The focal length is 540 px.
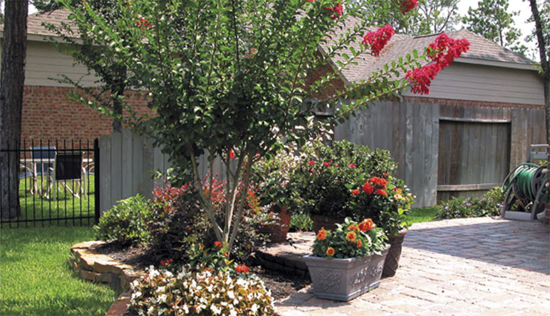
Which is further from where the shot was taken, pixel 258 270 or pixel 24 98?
pixel 24 98

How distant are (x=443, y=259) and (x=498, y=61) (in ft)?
46.5

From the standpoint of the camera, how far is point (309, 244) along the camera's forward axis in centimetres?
588

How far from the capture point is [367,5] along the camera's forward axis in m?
4.18

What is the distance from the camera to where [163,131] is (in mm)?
4027

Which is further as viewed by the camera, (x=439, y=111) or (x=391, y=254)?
(x=439, y=111)

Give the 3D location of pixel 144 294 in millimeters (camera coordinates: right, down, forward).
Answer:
(-917, 955, 3791)

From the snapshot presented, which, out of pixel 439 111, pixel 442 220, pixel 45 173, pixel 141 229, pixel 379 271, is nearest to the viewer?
pixel 379 271

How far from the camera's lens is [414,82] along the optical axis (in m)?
4.38

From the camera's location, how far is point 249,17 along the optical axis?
4254 mm

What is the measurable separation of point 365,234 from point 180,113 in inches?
70.1

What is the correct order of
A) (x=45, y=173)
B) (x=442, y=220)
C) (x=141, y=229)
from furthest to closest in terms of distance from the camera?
(x=45, y=173), (x=442, y=220), (x=141, y=229)

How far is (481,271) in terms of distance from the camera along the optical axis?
5.09 m

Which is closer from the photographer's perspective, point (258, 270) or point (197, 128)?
point (197, 128)

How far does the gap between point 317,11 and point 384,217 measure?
6.59 feet

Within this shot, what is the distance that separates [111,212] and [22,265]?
3.47 ft

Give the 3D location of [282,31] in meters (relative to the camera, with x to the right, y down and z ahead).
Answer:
(0.05, -0.93, 3.99)

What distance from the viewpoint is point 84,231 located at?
755 centimetres

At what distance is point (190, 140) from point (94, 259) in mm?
1996

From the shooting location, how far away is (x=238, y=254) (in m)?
4.81

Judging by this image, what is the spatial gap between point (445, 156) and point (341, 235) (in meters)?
7.15

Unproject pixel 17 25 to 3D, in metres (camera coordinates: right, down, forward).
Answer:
(-4.06, -2.08, 8.53)

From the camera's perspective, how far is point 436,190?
418 inches
